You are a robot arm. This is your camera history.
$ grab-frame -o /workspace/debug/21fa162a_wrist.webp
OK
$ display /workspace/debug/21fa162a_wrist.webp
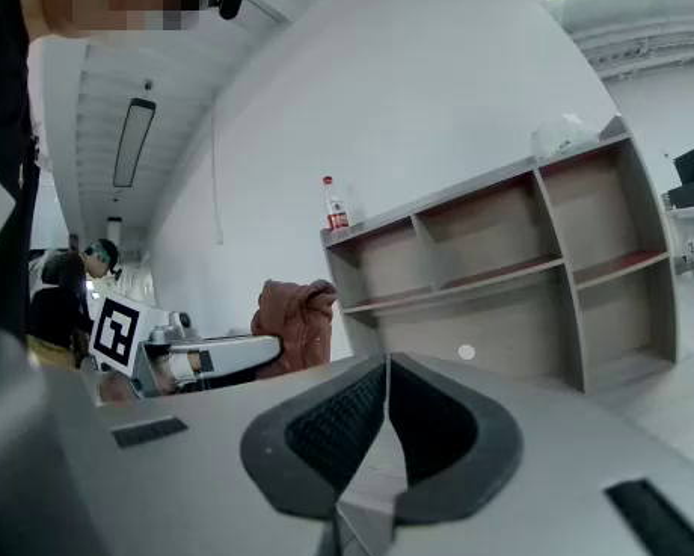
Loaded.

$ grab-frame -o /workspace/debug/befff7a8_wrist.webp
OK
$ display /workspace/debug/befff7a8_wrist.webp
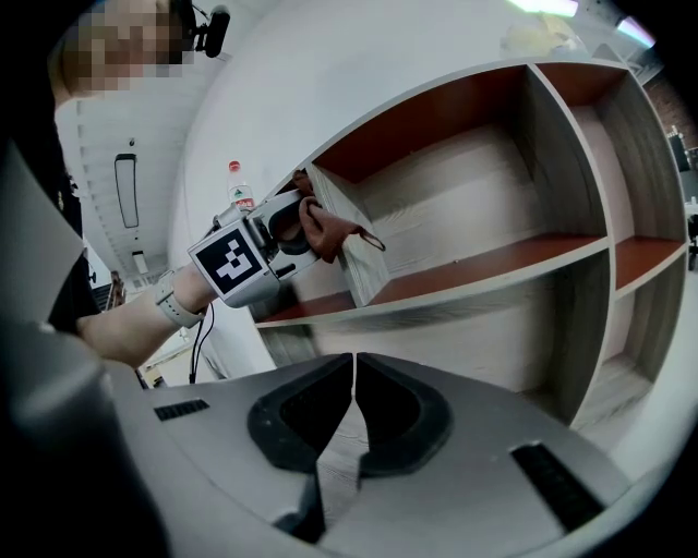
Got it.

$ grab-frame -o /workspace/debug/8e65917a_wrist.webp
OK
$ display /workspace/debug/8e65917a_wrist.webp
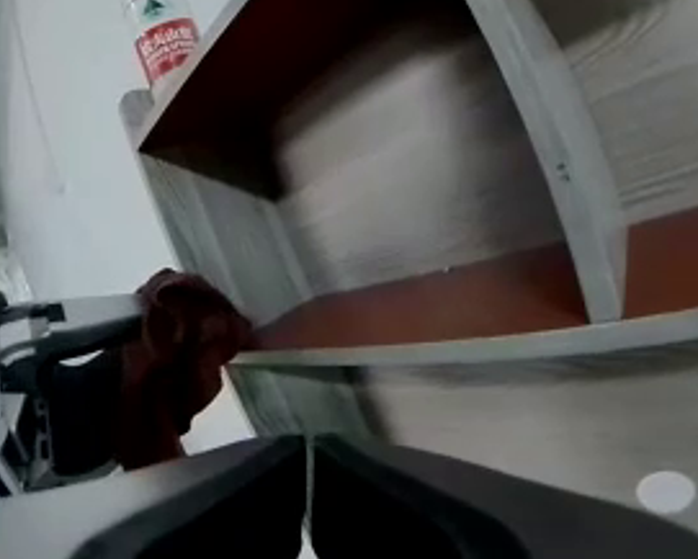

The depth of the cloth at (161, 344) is 0.230 m.
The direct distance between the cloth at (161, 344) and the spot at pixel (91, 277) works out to 1.109 m.
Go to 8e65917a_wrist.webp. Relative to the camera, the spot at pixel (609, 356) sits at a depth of 0.263 m.
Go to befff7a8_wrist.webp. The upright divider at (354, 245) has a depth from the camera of 0.230 m.
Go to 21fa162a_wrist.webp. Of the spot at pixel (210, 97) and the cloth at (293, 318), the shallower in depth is the cloth at (293, 318).
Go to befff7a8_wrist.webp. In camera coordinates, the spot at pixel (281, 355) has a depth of 0.401 m.
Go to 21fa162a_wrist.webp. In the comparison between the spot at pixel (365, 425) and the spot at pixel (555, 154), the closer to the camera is the spot at pixel (365, 425).
